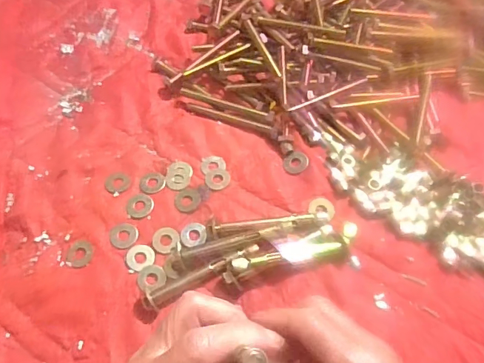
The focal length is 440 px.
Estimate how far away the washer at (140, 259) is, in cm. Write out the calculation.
Endpoints: (125, 258), (155, 258)
Real span ≈ 2.6 cm
Apparent span = 155 − 125 = 30 px
Distance = focal length × real span / apparent span = 440 × 2.6 / 30 = 38.1 cm
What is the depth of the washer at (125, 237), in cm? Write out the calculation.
Endpoints: (109, 235), (138, 235)
Real span ≈ 2.6 cm
Apparent span = 138 − 109 = 29 px
Distance = focal length × real span / apparent span = 440 × 2.6 / 29 = 39.4 cm
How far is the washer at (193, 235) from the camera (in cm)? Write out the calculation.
Endpoints: (180, 235), (206, 235)
Real span ≈ 2.4 cm
Apparent span = 206 − 180 = 26 px
Distance = focal length × real span / apparent span = 440 × 2.4 / 26 = 40.6 cm
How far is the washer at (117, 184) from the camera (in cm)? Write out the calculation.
Endpoints: (104, 183), (130, 183)
Real span ≈ 2.5 cm
Apparent span = 130 − 104 = 26 px
Distance = focal length × real span / apparent span = 440 × 2.5 / 26 = 42.3 cm
